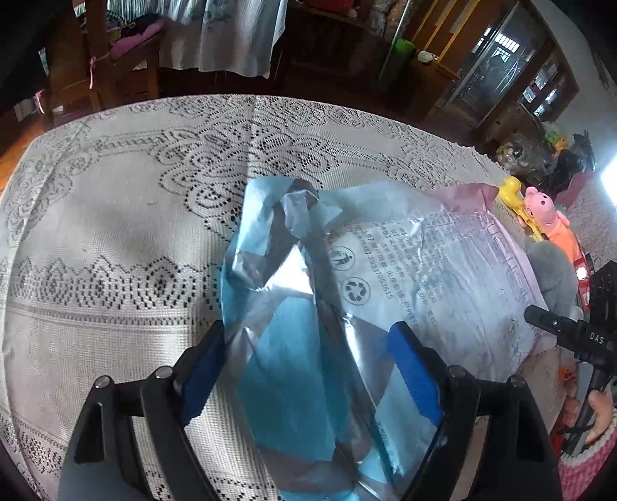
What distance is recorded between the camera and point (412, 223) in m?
0.182

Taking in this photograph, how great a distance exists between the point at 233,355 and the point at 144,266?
0.076 metres

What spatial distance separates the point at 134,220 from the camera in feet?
0.413

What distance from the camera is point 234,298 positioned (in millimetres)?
118

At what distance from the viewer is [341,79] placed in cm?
137.1

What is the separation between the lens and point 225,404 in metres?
0.099

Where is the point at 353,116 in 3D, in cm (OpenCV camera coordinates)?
(5.6, -18.0, 25.4)

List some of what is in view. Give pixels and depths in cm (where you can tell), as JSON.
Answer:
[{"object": "cabinet", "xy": [501, 77]}, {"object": "lace tablecloth", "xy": [115, 239]}, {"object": "flat plastic bag", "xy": [424, 262], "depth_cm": 16.6}]

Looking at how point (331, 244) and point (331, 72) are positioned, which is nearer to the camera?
point (331, 244)

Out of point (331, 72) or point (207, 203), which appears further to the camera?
point (331, 72)

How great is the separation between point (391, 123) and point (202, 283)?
31.2 cm

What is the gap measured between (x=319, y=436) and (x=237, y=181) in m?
0.169

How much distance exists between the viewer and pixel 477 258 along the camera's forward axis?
0.613 feet

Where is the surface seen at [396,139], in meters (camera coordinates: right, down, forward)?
(0.112, -0.155, 0.260)

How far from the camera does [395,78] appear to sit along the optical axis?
1.362 meters

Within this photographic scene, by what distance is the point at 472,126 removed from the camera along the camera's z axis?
8.150 feet

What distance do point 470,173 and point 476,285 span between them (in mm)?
238

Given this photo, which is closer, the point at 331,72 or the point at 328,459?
the point at 328,459
